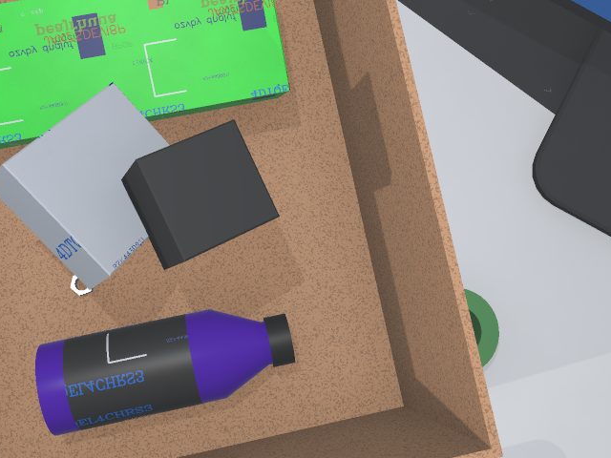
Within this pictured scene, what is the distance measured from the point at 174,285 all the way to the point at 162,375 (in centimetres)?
7.5

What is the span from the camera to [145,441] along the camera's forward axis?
1.516 ft

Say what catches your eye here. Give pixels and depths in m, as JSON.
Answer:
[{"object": "box", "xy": [89, 50], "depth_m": 0.414}, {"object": "cube", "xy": [199, 194], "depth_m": 0.343}, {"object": "bottle", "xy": [154, 367], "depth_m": 0.416}]

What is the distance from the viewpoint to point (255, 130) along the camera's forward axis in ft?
1.618

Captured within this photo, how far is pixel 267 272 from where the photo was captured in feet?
1.581

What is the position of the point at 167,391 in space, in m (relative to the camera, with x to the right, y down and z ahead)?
(-0.077, 0.091, 0.419)

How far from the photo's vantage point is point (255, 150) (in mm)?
491

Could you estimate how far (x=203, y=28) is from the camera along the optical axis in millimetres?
421

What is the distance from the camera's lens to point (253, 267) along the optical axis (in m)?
0.482

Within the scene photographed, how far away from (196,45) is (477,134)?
20.2cm

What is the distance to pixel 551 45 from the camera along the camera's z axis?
0.523 meters

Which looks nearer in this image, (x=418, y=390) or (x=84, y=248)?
(x=84, y=248)

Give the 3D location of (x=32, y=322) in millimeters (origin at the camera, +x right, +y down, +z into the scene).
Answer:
(-169, 58, 465)

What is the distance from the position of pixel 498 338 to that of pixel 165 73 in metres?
0.268

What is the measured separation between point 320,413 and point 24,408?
0.598ft

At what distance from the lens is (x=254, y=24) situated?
16.70 inches

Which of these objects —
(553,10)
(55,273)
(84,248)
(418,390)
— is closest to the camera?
(84,248)

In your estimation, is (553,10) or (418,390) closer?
(418,390)
